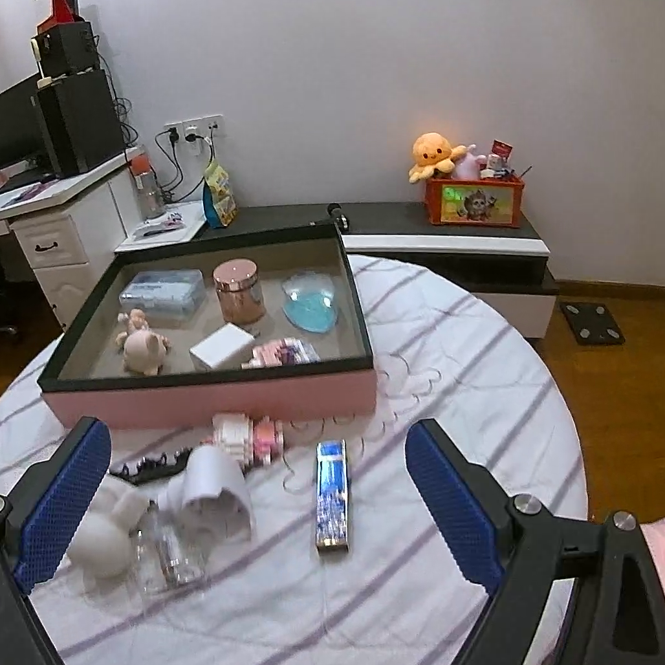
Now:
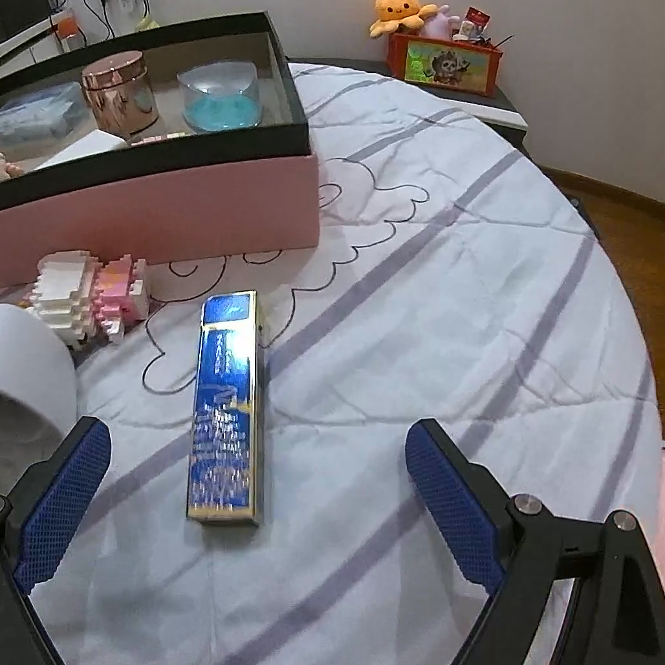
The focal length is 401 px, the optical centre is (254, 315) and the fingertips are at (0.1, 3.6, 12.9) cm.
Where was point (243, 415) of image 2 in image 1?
[341, 500]
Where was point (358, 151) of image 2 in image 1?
[399, 347]
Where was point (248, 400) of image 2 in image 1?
[344, 493]
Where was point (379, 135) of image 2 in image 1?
[413, 331]
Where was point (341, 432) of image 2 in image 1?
[386, 508]
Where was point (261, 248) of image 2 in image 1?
[343, 414]
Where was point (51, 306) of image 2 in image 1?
[231, 446]
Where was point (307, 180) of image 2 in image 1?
[370, 381]
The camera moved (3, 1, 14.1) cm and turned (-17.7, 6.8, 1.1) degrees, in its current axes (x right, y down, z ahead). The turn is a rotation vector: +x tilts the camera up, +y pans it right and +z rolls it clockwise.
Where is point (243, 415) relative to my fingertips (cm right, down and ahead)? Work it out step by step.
Same point in image 1: (341, 500)
Lens distortion: too large to triangulate
Estimated depth: about 11.5 cm
Right of the camera = (x - centre x) * depth / focal length = (243 - 254) * 11.5 / 401 = -0.3 cm
Down from the camera = (y - centre y) * depth / focal length = (415 - 315) * 11.5 / 401 = 2.9 cm
Offset = (right, down, depth) - fingertips = (-0.3, 2.9, 11.5) - (0.1, 3.6, 12.9) = (-0.4, -0.7, -1.4) cm
Between the fingers? maybe
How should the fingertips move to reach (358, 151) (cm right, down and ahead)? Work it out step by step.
Same point in image 1: (399, 347)
Lens distortion: too large to triangulate
Estimated depth: about 20.8 cm
Right of the camera: about 5.9 cm
Down from the camera: about -9.3 cm
Offset = (right, down, depth) - fingertips = (5.9, -9.3, 20.8) - (0.1, 3.6, 12.9) = (5.8, -12.9, 7.9) cm
Between the fingers? no
